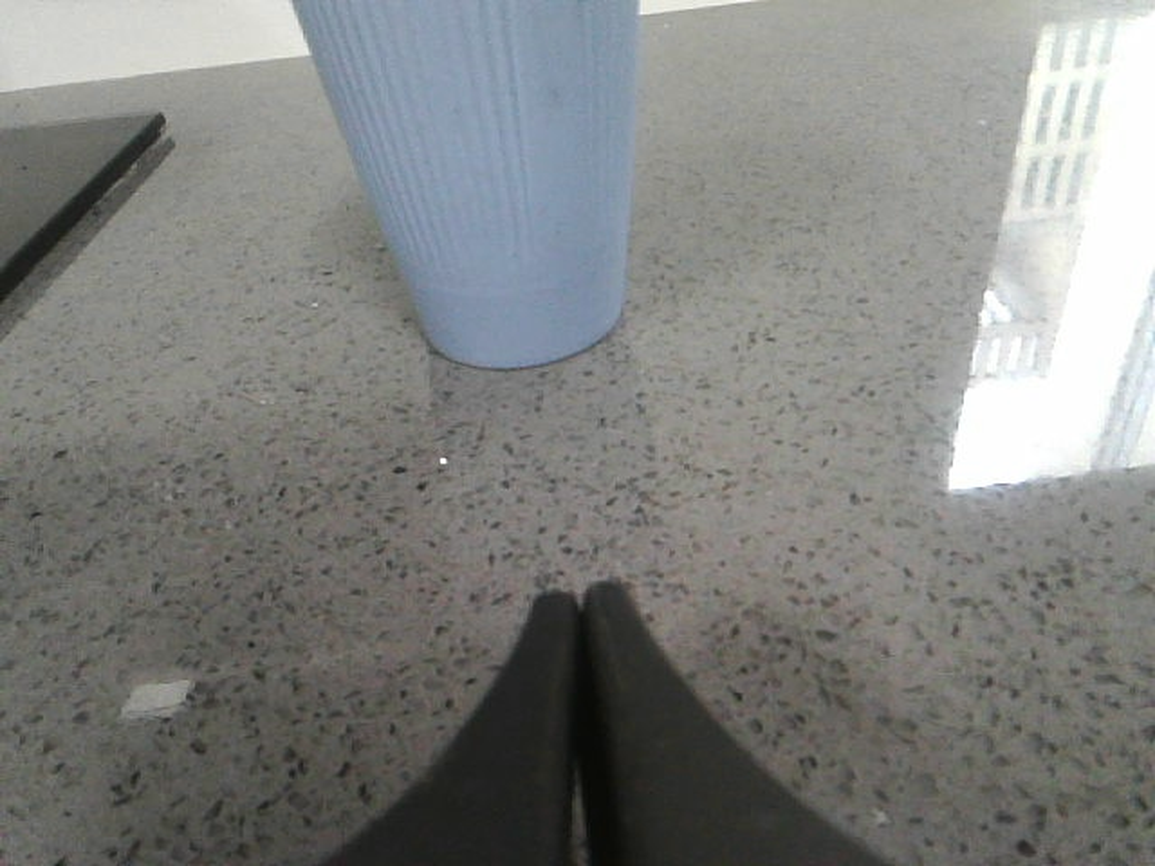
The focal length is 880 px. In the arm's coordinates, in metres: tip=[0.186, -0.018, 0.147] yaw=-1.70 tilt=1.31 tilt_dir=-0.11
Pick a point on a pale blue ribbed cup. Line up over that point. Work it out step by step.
Pale blue ribbed cup: pixel (479, 172)
Going straight down, the gripper lands at: (614, 784)
Offset right in the image ≈ -0.017 m
Offset up in the image ≈ 0.107 m
Image right, in the arm's axes = (cos(yaw), sin(yaw)) = (cos(-1.70), sin(-1.70)) = (-0.129, -0.992)
Image up, in the arm's axes = (-sin(yaw), cos(yaw)) = (0.992, -0.129)
Move = offset right · image right + offset up · image up = -0.017 · (-0.129, -0.992) + 0.107 · (0.992, -0.129) = (0.108, 0.003) m
New position = tip + move = (0.186, -0.018) + (0.108, 0.003) = (0.294, -0.015) m
Distance to move = √(0.108² + 0.003²) = 0.108 m
Lined up before the move (within 0.02 m)? 0.108 ≥ 0.02, so no
